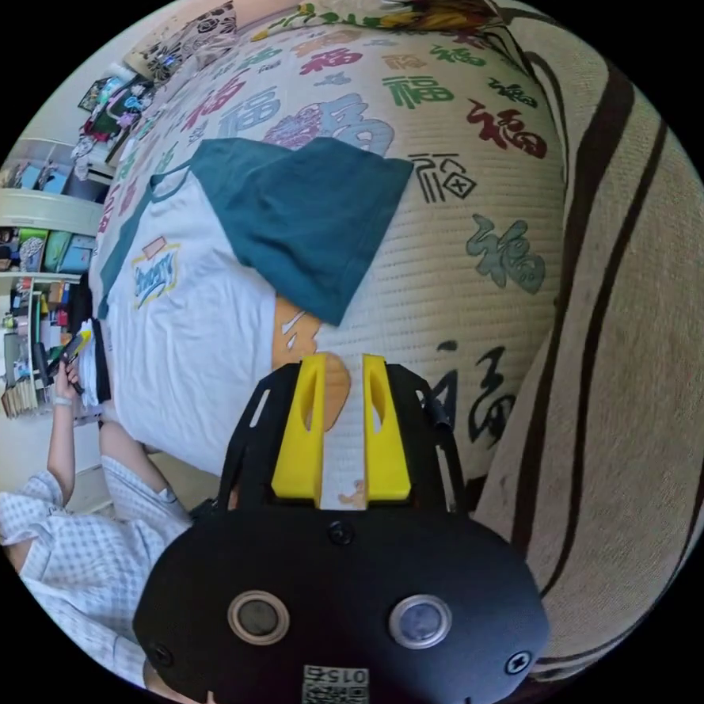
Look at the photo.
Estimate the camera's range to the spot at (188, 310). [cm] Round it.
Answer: 24 cm
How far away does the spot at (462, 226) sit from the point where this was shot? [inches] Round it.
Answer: 7 in
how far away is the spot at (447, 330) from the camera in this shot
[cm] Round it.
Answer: 17 cm
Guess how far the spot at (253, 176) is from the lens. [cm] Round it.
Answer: 20 cm
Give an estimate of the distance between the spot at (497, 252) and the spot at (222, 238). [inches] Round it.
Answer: 11 in
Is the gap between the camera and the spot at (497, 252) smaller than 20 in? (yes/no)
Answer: yes
